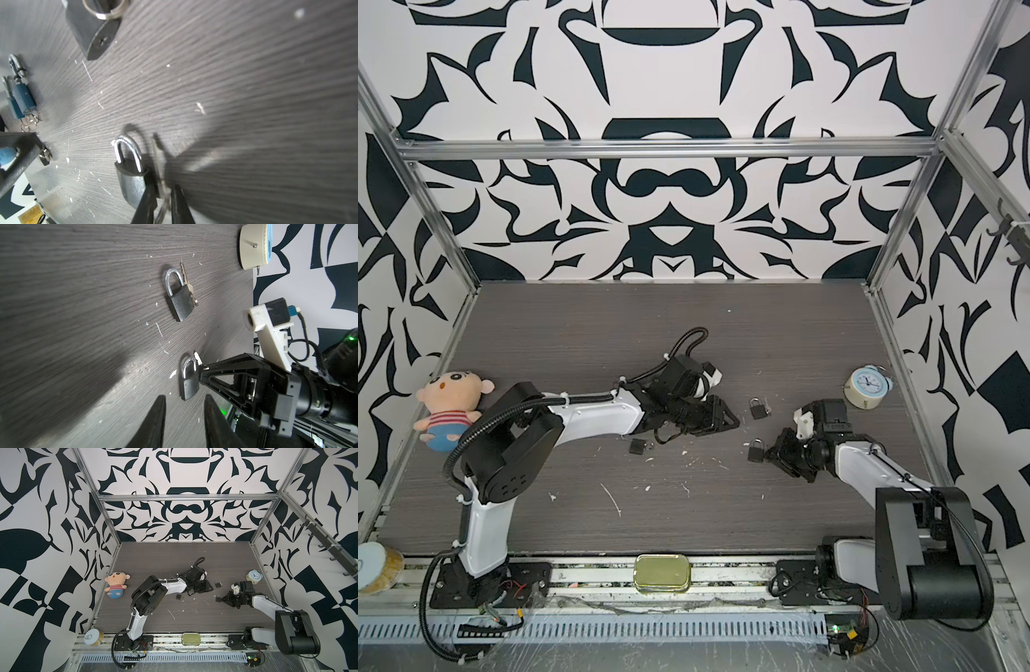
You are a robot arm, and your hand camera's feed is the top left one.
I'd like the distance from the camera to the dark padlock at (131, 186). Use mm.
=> The depth is 101 millimeters.
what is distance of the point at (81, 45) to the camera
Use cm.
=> 8.3 centimeters or so.
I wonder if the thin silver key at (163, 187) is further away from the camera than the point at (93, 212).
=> no
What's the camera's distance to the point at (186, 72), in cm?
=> It's about 6.9 centimeters away.
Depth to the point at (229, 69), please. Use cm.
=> Approximately 6.0 centimeters.
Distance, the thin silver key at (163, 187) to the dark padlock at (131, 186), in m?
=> Around 0.021 meters.
